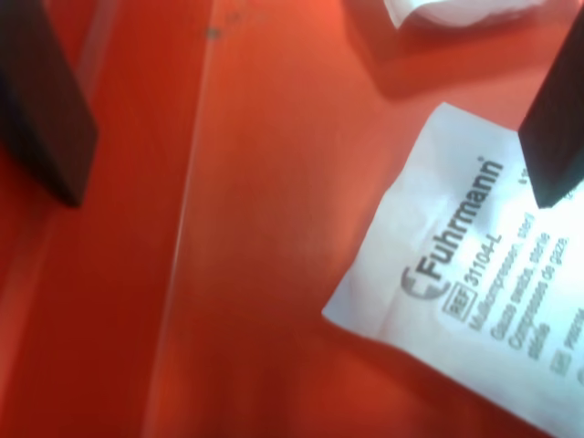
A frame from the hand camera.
(1) When you look at this photo, can you tell me which of the two, the surface at x=487, y=69 or the surface at x=314, y=325, is positioned farther away from the camera that took it?
Solution: the surface at x=487, y=69
(2) When you look at this photo, can you tell me which of the two, the surface at x=135, y=409 or the surface at x=196, y=175, is positioned farther away from the camera that took it?
Solution: the surface at x=196, y=175
(3) I'd like to know the distance between the surface at x=256, y=294 and the surface at x=151, y=324.
Solution: 28 millimetres
(4) In this picture, how far from the camera is the surface at x=151, y=324?
Solution: 141 millimetres
(5) What's the range from the camera to the surface at x=256, y=294?
Solution: 149 millimetres
(6) Estimate the distance between the camera and the surface at x=130, y=100.
Solution: 134 millimetres
(7) Determine the distance from the surface at x=314, y=325 to the surface at x=135, y=409.
Solution: 47 millimetres
